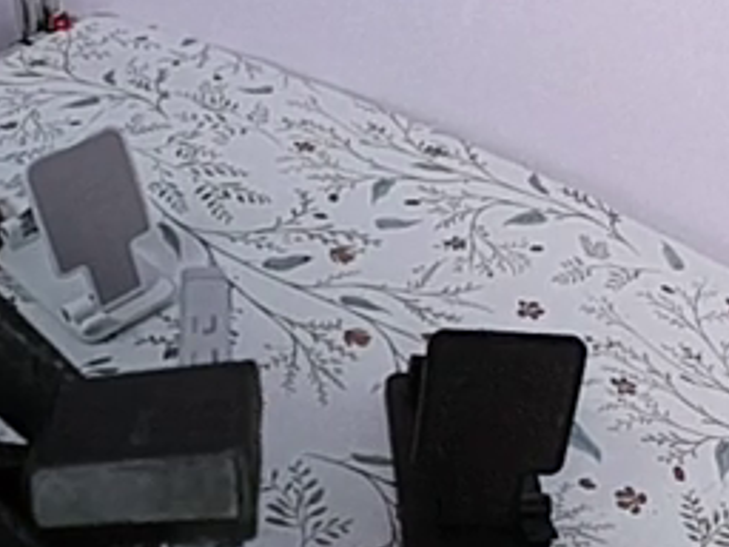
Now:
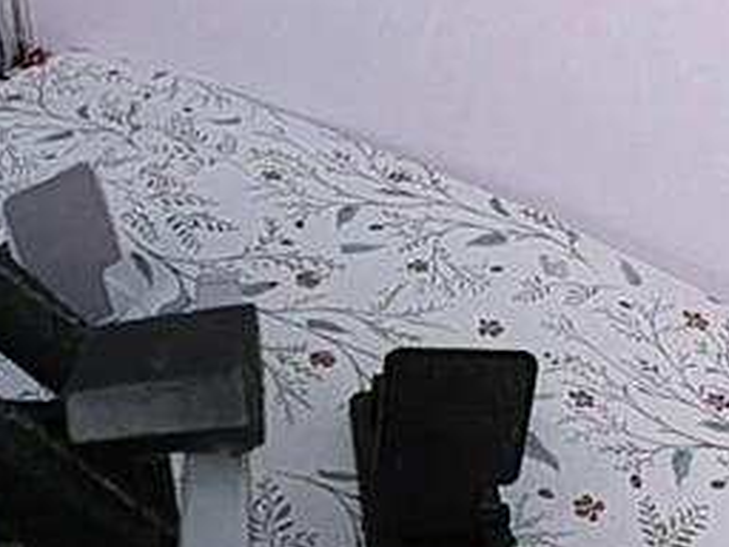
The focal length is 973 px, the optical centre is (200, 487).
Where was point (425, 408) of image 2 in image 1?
[466, 394]
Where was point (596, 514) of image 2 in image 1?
[638, 506]
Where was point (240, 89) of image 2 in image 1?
[271, 58]
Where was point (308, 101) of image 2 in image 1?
[342, 71]
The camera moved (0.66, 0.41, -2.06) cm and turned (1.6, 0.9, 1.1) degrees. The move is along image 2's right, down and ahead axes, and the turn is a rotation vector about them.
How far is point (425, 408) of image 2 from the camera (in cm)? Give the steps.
Same point in image 1: (466, 394)
Lens distortion: too large to triangulate
Estimated depth ≈ 41.1 cm
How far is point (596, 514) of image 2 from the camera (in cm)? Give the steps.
Same point in image 1: (638, 506)
Lens distortion: too large to triangulate
Estimated depth ≈ 46.8 cm
